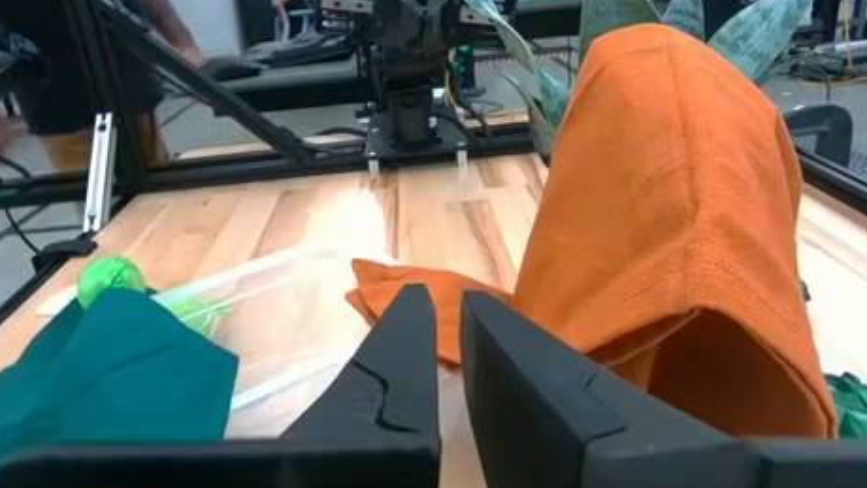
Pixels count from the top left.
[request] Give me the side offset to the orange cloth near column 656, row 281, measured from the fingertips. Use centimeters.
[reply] Right by 6.4 centimeters
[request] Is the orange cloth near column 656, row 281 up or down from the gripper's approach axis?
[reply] Down
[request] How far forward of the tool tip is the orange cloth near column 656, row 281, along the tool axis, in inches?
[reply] Approximately 2.1 inches
